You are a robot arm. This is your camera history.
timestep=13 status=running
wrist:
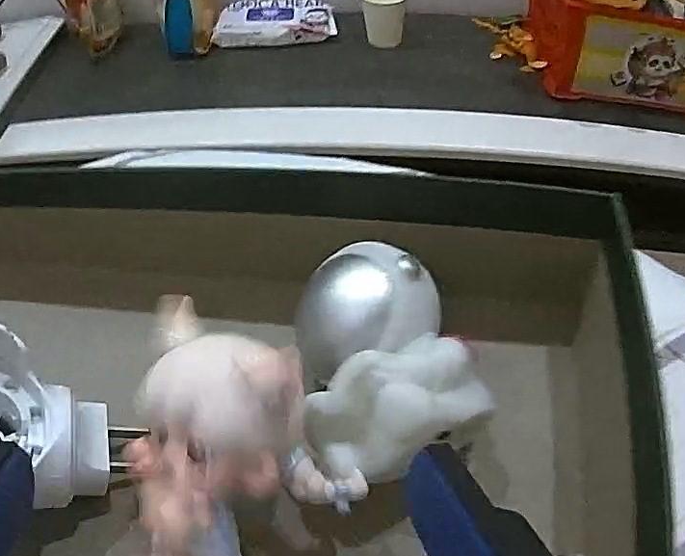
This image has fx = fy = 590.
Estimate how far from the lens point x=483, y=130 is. 76.0 centimetres
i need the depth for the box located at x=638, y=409 14.1 centimetres
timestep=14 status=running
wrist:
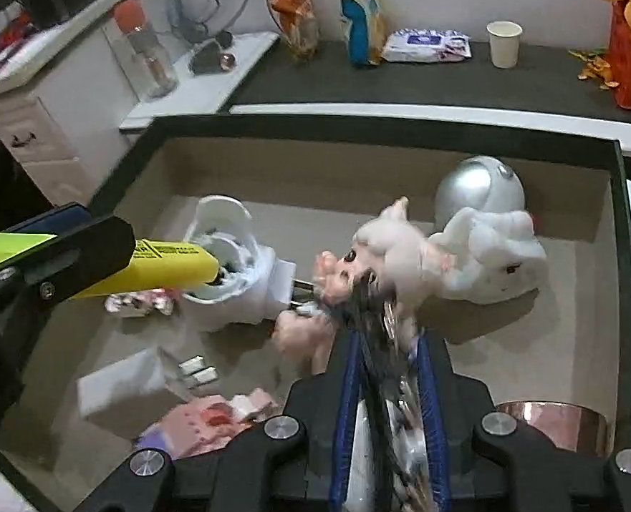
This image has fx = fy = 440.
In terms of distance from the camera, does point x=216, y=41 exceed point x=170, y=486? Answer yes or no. yes
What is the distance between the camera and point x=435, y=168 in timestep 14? 22.2 centimetres
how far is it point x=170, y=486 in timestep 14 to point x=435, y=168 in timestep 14 19.8 centimetres
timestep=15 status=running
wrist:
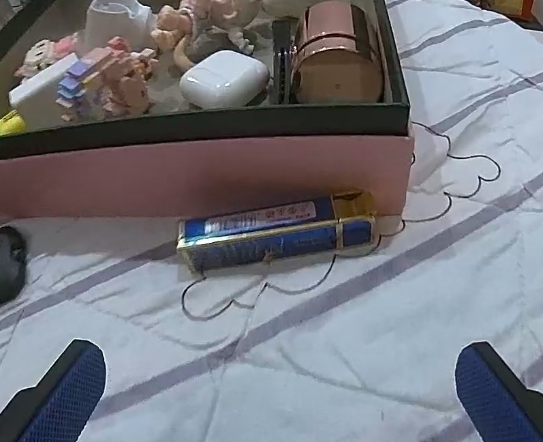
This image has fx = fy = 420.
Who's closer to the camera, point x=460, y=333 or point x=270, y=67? point x=460, y=333
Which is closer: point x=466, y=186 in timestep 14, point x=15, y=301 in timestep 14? point x=15, y=301 in timestep 14
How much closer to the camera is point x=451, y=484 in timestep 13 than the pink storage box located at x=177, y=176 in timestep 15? 7.3 centimetres
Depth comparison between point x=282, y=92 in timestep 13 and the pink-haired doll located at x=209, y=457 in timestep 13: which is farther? point x=282, y=92 in timestep 13
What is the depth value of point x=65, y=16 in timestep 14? 81.6 centimetres
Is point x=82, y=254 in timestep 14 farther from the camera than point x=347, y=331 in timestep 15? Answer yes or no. no
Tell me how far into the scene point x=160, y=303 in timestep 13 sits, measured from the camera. 21.5 centimetres
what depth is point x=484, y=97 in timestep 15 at 21.5 centimetres
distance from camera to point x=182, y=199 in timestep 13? 19.1 centimetres
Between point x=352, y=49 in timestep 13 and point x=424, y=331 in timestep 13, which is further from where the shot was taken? point x=352, y=49 in timestep 13
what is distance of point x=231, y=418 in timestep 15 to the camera 13.8 centimetres
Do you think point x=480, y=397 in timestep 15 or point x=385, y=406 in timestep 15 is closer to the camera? point x=480, y=397 in timestep 15
